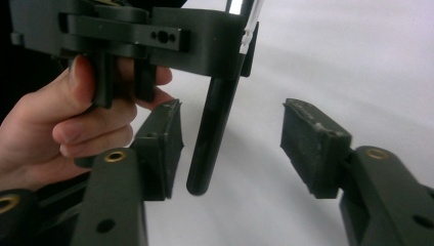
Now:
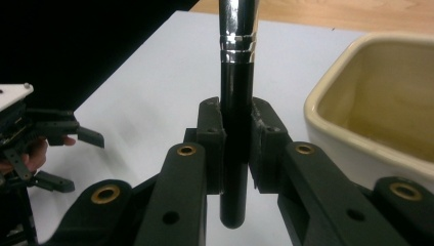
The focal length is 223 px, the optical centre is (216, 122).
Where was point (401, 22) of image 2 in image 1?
out of view
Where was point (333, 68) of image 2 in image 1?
out of view
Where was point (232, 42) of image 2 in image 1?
moved
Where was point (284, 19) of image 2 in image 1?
out of view
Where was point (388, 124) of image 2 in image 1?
out of view
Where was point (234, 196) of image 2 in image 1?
on the gripper
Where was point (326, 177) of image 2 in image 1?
on the gripper
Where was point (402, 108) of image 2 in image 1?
out of view
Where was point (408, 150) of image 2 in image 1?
out of view
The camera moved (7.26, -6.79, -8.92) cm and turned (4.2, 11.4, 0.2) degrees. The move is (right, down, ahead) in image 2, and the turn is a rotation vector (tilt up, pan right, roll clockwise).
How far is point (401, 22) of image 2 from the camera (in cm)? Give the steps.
In image 1: out of view, so can't triangulate
Depth by eye ~ 29.0 cm
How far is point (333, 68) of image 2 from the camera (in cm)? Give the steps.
In image 1: out of view, so can't triangulate
Depth by eye ~ 14.1 cm
